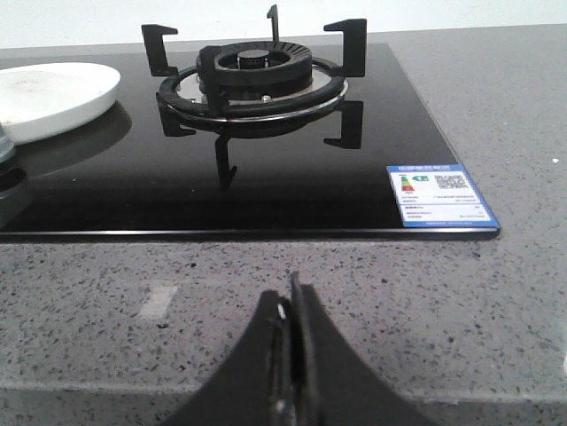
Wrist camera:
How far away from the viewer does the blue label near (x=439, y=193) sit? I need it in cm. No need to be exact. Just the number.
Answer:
25
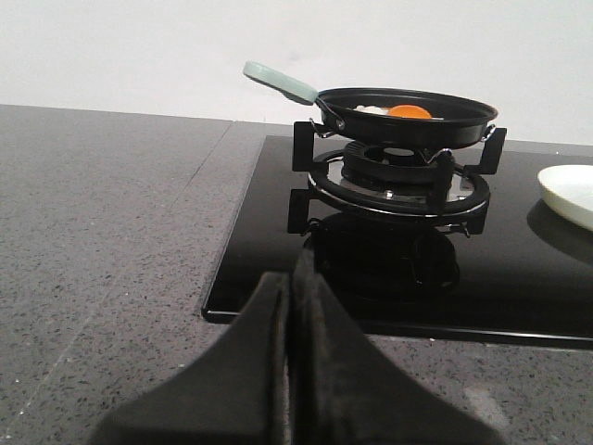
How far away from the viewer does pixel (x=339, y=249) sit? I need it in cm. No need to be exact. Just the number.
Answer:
34
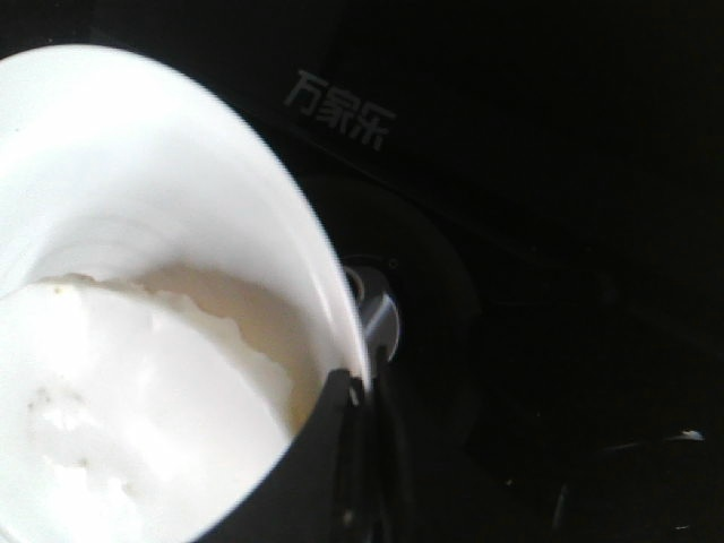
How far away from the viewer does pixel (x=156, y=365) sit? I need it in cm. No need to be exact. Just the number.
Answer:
13
